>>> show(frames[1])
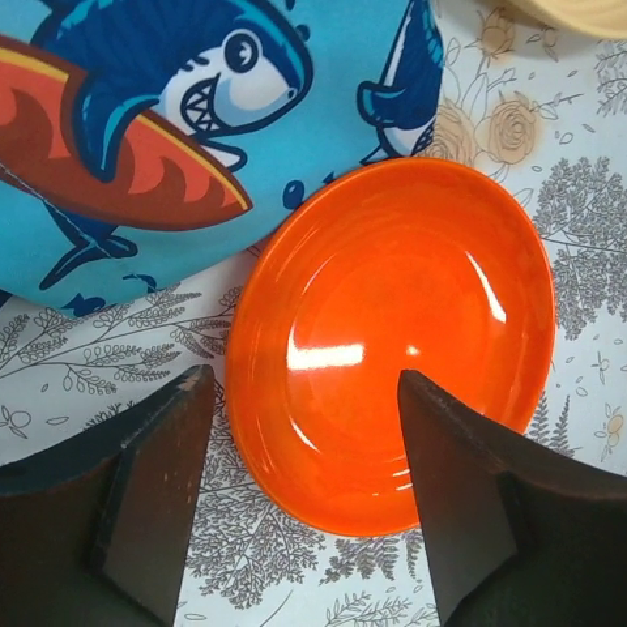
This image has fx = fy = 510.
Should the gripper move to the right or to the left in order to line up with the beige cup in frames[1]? Right
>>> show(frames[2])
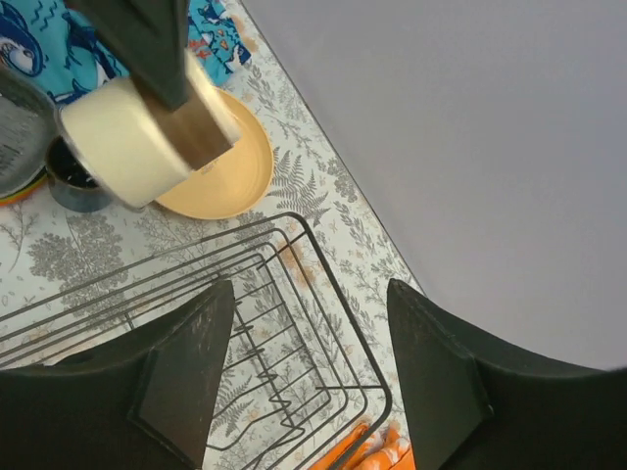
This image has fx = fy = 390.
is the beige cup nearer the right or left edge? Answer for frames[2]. Left
